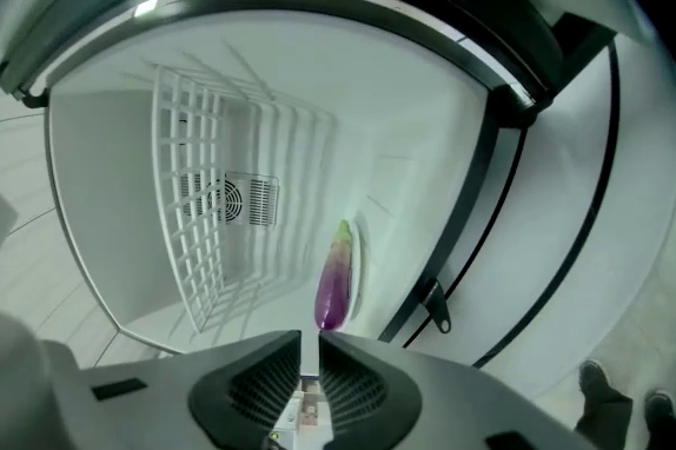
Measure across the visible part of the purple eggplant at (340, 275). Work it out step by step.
Physical size ≈ 5.3 cm
Opposite edges: (321, 272), (351, 278)
Size in pixels = √((351 - 321)² + (278 - 272)²) = 31 px
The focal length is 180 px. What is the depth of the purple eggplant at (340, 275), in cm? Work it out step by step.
Distance from the camera = focal length · physical size / size in pixels = 180 · 5.3 / 31 = 30.8 cm
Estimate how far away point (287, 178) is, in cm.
35.0
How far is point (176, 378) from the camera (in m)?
0.05
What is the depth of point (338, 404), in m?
0.08
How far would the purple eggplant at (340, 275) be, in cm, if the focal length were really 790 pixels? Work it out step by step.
Distance from the camera = focal length · physical size / size in pixels = 790 · 5.3 / 31 = 135.1 cm
